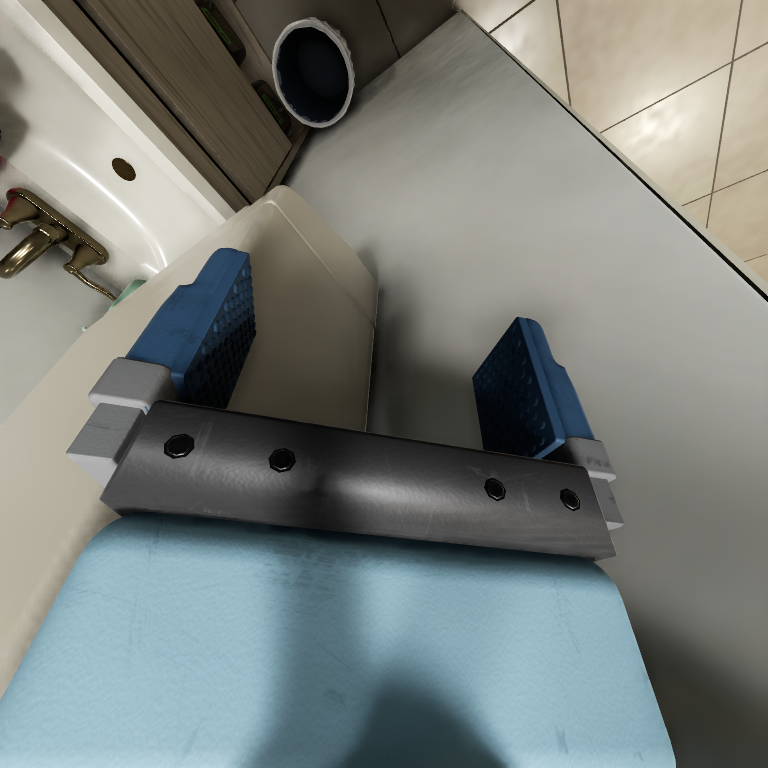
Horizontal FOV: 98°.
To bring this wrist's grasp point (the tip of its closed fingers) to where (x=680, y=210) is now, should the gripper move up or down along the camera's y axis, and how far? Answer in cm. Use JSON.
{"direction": "up", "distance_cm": 8.2}

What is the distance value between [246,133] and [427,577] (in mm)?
1030

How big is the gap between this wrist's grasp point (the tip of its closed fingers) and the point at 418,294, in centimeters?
17.6

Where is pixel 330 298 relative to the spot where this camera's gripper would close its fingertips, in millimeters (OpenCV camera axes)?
(-37, -39, 111)

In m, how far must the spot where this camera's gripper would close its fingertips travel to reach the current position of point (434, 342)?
0.126

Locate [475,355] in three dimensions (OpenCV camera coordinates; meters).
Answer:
(0.061, -0.019, 0.221)

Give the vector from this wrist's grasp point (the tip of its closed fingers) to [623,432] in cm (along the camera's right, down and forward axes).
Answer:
(11.0, 4.5, 2.1)

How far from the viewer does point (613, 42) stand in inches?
40.38

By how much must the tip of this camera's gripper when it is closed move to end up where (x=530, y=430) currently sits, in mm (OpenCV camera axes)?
(46, 37, -28)

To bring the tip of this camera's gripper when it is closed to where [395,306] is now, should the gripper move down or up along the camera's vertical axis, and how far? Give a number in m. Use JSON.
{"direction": "up", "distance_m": 0.048}

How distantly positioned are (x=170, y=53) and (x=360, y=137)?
0.388 meters

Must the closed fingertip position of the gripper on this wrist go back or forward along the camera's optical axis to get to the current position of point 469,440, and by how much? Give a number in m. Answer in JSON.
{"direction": "forward", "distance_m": 0.059}

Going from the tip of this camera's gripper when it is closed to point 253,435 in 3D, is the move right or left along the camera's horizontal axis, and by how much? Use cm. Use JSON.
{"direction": "left", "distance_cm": 2.3}

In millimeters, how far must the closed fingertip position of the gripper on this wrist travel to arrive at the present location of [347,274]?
165

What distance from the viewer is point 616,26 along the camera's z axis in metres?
0.999

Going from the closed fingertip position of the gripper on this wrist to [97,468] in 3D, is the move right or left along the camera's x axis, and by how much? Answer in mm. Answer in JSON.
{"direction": "left", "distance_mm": 54}

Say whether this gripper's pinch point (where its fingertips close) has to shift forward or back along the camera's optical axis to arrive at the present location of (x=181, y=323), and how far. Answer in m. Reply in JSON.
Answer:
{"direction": "back", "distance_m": 0.047}

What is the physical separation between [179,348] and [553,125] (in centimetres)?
41.9

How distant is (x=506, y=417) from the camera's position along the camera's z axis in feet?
0.382

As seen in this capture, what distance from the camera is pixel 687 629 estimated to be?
0.109 m
